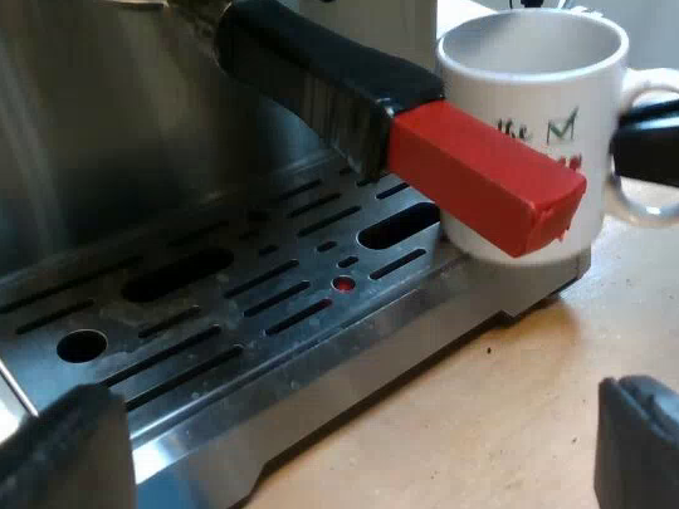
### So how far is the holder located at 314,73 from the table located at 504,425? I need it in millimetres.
Approximately 225 mm

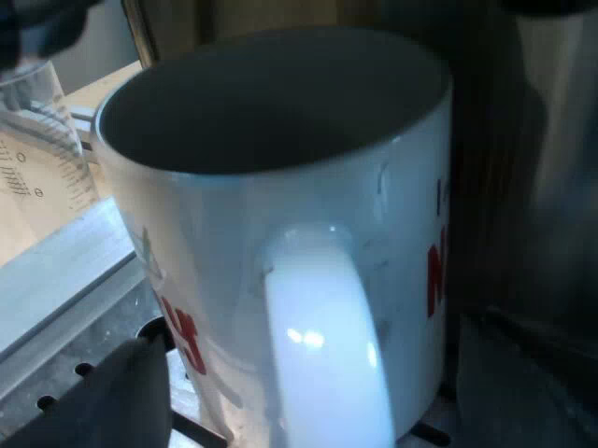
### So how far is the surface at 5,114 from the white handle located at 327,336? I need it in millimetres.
Approximately 258 mm

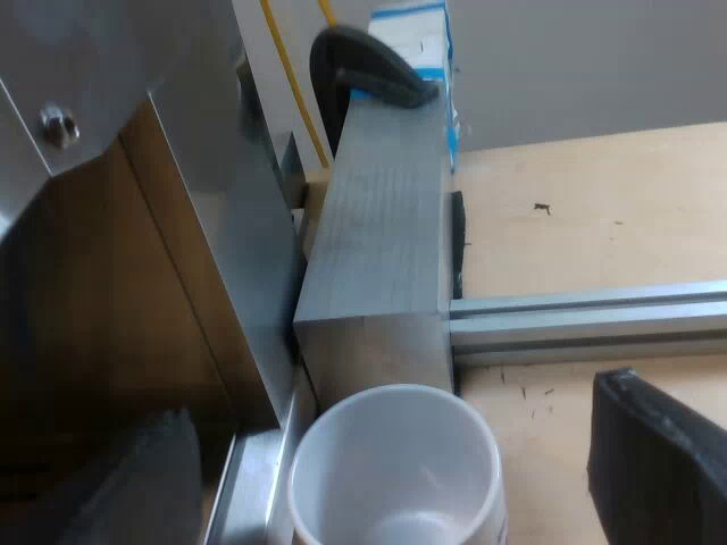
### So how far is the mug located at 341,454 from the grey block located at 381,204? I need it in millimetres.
Approximately 188 mm

